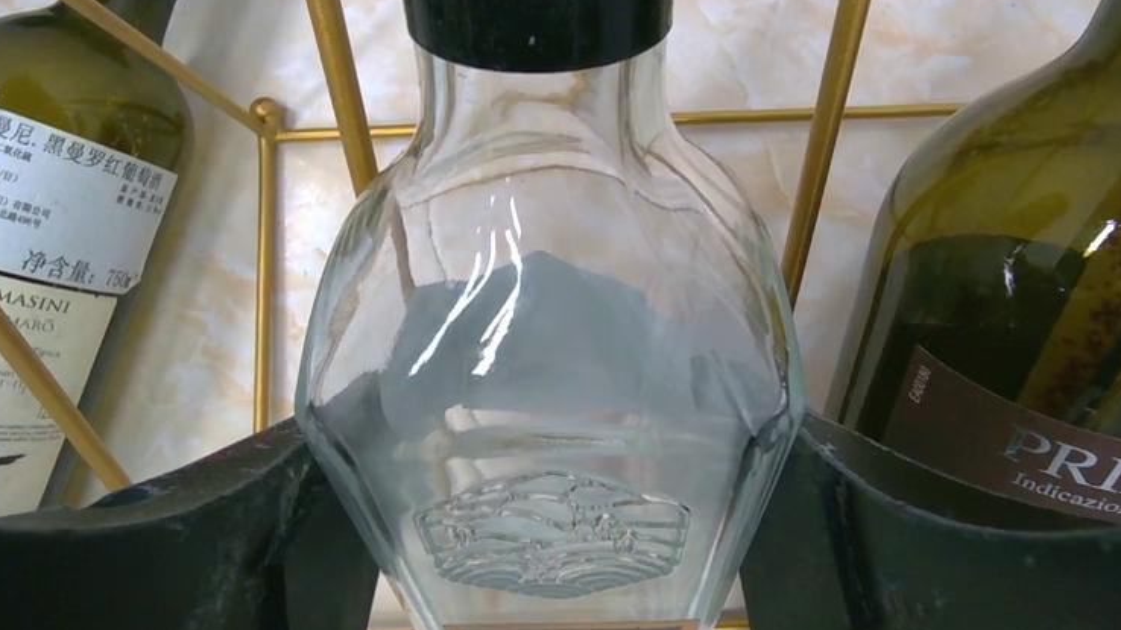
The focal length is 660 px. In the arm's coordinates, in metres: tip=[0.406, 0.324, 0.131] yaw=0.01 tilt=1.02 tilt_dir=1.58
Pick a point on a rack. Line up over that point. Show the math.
Rack: pixel (258, 116)
Where the gripper would land: (561, 369)
Error right in the image: about -0.121 m
Error up in the image: about 0.100 m
Image right, in the arm's axes = (cos(yaw), sin(yaw)) = (cos(0.01), sin(0.01)) = (1.000, 0.010)
Image up, in the arm's axes = (-sin(yaw), cos(yaw)) = (-0.010, 1.000)
Move = error right * image right + error up * image up = -0.121 * (1.000, 0.010) + 0.100 * (-0.010, 1.000) = (-0.122, 0.099) m
Goal = tip + move = (0.406, 0.324) + (-0.122, 0.099) = (0.284, 0.423) m
Distance to move = sqrt((-0.122)^2 + 0.099^2) = 0.157 m
Lined up before the move (within 0.02 m)? 0.157 >= 0.02, so no
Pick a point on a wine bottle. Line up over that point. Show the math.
Wine bottle: pixel (1027, 374)
Where the gripper would land: (561, 369)
Error right in the image: about 0.073 m
Error up in the image: about -0.001 m
Image right, in the arm's axes = (cos(yaw), sin(yaw)) = (cos(0.01), sin(0.01)) = (1.000, 0.010)
Image up, in the arm's axes = (-sin(yaw), cos(yaw)) = (-0.010, 1.000)
Move = error right * image right + error up * image up = 0.073 * (1.000, 0.010) + (-0.001) * (-0.010, 1.000) = (0.073, 0.000) m
Goal = tip + move = (0.406, 0.324) + (0.073, 0.000) = (0.479, 0.324) m
Distance to move = sqrt(0.073^2 + 0.000^2) = 0.073 m
Lined up before the move (within 0.02 m)? 0.073 >= 0.02, so no
